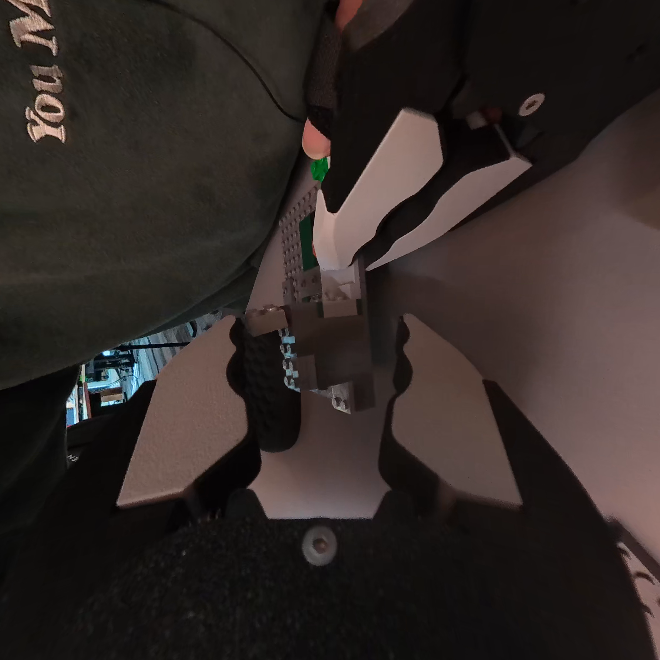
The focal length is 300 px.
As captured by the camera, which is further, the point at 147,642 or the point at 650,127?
the point at 650,127

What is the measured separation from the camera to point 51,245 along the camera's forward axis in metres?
0.179

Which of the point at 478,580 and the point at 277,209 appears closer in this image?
the point at 478,580

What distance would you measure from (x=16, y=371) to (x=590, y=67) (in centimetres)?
31.2

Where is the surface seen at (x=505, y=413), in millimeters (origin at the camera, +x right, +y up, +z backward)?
(46, -22, -80)

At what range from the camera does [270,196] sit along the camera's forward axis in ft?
0.799

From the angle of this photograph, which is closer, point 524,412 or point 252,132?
point 524,412

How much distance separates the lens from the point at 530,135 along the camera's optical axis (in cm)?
9.7

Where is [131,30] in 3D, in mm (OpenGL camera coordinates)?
(-103, 154, -154)

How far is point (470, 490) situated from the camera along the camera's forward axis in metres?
0.062

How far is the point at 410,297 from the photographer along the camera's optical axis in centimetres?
18.1

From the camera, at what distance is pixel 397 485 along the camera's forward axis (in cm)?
7.3

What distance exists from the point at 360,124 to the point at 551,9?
4.2 cm

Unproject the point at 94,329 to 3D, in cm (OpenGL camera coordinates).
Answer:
(-17.7, 0.0, -21.8)

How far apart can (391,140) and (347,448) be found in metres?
0.199

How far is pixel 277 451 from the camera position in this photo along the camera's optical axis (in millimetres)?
275

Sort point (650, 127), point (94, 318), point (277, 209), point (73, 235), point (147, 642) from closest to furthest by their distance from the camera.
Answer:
point (147, 642), point (650, 127), point (73, 235), point (94, 318), point (277, 209)

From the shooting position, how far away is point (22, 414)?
0.218 metres

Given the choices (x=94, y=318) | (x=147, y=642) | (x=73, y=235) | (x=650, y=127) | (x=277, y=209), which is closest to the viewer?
(x=147, y=642)

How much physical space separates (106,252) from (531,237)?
24.9 cm

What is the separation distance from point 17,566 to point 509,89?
0.466ft

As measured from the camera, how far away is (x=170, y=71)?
16.9cm

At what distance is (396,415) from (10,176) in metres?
0.231
